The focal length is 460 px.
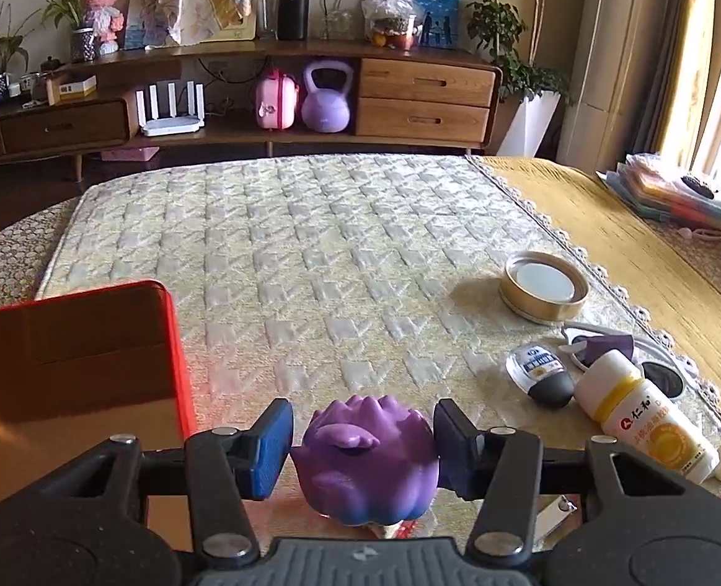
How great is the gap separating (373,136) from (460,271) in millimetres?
1320

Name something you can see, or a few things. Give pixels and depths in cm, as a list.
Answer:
- open red box (33,380): 25.3 cm

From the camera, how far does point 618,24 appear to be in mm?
1348

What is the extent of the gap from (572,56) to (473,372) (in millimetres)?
1856

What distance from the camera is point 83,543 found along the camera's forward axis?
0.172 ft

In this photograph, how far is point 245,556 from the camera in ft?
0.185

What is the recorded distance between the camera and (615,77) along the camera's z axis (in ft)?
4.800

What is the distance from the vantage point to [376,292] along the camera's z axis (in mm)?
370

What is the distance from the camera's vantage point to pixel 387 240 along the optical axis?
43.4 cm

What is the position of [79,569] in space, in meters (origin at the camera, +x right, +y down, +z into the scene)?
(-0.039, 0.038, 0.047)

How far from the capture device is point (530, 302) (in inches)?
13.65

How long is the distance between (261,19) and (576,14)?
1270 millimetres

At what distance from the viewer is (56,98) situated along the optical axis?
1.336m

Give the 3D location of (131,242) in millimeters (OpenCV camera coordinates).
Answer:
(-216, -48, 400)

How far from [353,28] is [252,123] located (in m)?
0.568

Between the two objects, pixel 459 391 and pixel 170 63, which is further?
pixel 170 63

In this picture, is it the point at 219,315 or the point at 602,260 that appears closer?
the point at 219,315
